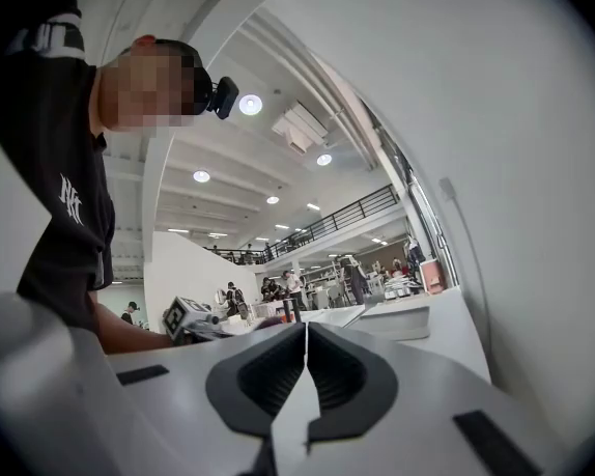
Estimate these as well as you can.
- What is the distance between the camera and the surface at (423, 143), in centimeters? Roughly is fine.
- Approximately 54 cm.
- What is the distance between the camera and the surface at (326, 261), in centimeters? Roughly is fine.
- Approximately 593 cm.
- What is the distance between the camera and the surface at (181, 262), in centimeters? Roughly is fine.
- Approximately 342 cm.
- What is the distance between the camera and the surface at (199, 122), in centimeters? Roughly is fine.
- Approximately 292 cm.
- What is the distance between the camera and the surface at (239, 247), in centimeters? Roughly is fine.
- Approximately 661 cm.
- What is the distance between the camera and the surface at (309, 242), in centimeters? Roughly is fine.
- Approximately 596 cm.
